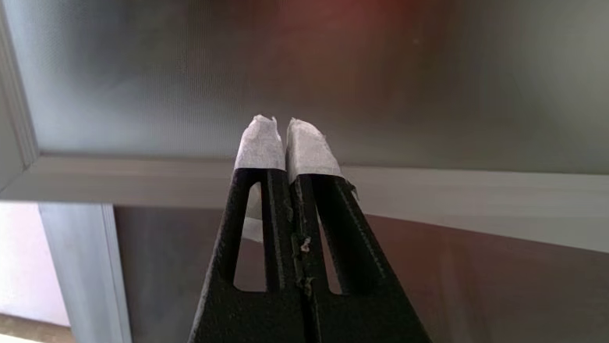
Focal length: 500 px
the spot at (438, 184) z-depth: 14.7 inches.
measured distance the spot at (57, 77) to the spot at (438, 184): 11.2 inches.
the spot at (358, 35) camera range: 12.9 inches.
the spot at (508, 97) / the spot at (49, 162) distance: 13.0 inches.
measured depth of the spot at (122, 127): 14.3 inches.
